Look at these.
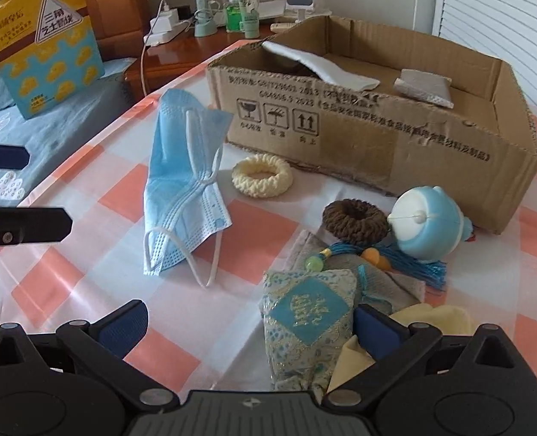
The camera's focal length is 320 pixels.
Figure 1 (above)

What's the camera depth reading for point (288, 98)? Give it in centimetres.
21.0
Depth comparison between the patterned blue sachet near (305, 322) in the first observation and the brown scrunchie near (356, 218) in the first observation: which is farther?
brown scrunchie
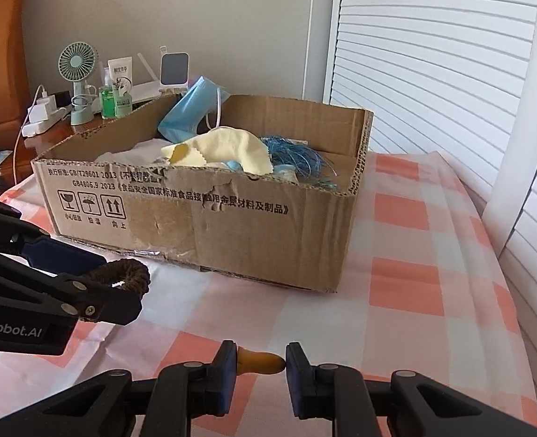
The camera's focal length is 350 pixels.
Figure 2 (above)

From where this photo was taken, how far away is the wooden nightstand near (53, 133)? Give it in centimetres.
70.0
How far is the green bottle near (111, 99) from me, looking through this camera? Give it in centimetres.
72.7
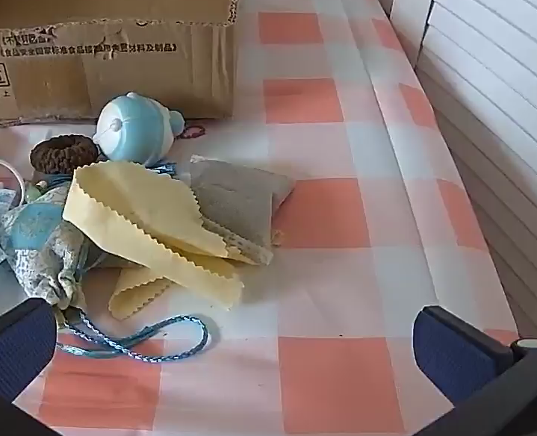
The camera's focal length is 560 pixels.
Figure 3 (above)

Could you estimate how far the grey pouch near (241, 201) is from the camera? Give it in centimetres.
28.9
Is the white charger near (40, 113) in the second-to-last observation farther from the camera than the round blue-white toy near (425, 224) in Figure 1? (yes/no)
yes
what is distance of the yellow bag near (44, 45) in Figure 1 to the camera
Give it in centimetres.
48.4
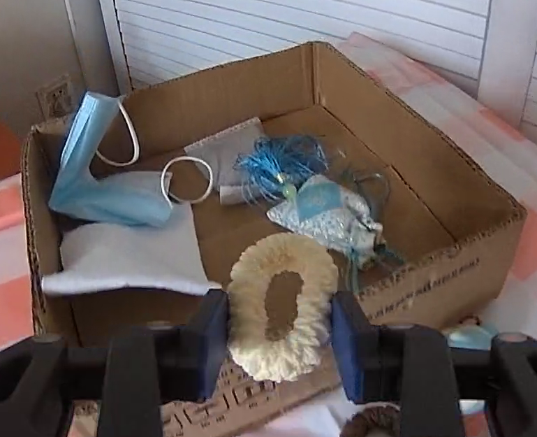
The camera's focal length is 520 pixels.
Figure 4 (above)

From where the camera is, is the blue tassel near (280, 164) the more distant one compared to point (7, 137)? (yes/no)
no
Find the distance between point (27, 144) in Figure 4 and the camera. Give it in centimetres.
33.7
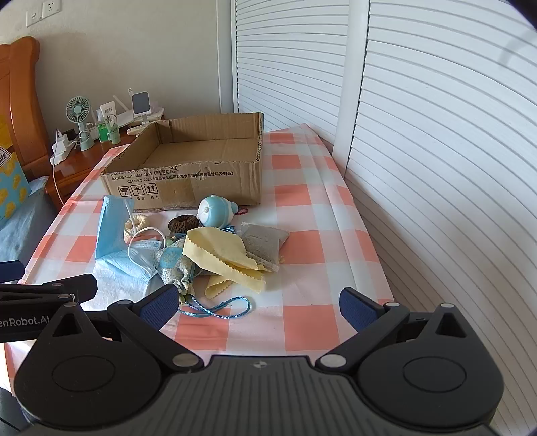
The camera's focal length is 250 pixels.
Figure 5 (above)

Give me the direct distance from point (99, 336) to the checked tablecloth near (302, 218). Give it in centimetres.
31.3
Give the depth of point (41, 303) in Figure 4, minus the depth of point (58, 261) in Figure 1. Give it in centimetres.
3.5
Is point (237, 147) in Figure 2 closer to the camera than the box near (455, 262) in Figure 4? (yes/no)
no
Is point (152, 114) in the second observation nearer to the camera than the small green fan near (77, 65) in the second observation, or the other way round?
point (152, 114) in the second observation
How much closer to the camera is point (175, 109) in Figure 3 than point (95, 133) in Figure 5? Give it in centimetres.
39.4
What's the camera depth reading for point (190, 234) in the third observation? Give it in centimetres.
25.7
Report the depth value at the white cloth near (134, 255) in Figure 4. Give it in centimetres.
30.1
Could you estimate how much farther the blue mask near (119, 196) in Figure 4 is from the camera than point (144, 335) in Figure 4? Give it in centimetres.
24.9
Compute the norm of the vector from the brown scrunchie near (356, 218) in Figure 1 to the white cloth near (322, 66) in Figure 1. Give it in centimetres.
16.0
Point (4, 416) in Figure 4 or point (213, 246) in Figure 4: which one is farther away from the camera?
point (213, 246) in Figure 4
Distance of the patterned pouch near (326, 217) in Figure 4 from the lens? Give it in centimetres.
31.1
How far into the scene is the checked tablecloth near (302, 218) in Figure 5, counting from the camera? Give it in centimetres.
35.2
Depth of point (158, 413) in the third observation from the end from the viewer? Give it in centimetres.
23.2
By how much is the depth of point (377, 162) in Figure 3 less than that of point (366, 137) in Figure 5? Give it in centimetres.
5.5
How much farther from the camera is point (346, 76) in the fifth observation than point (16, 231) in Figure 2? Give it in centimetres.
24.0
